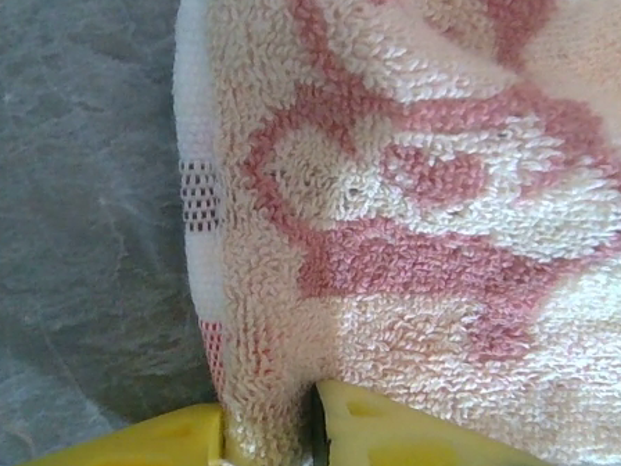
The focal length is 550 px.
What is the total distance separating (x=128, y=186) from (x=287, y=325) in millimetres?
33

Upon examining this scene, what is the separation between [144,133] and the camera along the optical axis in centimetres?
8.1

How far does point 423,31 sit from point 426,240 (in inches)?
1.25

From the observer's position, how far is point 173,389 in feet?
0.300

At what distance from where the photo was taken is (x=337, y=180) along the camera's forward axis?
0.083 m

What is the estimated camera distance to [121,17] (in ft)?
0.250

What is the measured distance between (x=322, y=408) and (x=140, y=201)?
4.2cm

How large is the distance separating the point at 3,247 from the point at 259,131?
1.74 inches

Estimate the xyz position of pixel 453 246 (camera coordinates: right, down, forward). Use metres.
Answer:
(0.023, 0.002, 0.089)

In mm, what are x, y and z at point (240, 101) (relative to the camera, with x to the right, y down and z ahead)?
(-10, -19, 78)

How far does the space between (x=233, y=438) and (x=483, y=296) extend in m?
0.046

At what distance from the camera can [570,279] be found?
9.2 centimetres

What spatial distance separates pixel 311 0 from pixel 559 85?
0.040m

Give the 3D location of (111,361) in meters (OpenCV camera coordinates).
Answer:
(-0.033, 0.021, 0.089)

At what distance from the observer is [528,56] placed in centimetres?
8.4

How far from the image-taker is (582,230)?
0.090 metres

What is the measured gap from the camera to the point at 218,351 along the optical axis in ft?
0.275

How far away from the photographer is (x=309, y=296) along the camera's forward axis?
8.7 cm
